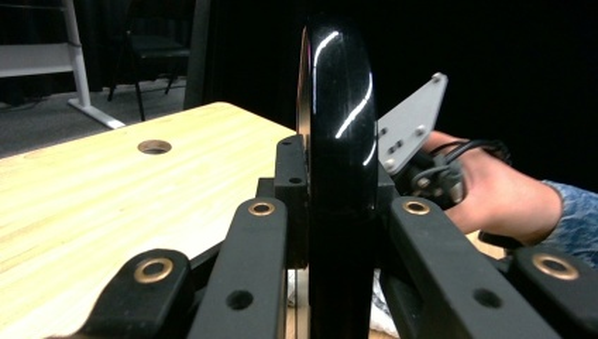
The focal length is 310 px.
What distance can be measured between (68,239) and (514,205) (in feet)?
1.318

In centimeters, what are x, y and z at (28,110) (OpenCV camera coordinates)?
(-151.3, -33.2, 170.3)

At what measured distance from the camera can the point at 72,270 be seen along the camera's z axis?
0.899 feet

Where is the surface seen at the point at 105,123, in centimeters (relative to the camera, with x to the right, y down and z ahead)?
(-108.5, -26.1, 170.5)

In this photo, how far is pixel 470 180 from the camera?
0.238 metres

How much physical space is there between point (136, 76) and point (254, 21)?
837mm

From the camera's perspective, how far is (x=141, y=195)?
37.8cm

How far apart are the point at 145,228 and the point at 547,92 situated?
806mm

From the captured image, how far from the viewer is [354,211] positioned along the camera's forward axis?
7.3 centimetres

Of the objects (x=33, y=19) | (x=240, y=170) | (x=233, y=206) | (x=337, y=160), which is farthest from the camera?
(x=33, y=19)

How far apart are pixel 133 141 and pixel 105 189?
129mm

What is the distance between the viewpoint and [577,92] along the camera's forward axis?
24.70 inches

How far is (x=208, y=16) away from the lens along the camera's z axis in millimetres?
1390

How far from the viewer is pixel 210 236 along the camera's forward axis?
1.126 feet

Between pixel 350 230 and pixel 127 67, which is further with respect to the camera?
pixel 127 67

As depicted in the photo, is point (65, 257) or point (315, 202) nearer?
point (315, 202)

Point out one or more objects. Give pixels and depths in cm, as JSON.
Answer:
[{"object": "tray", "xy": [337, 141], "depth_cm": 7.2}]

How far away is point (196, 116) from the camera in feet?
1.980
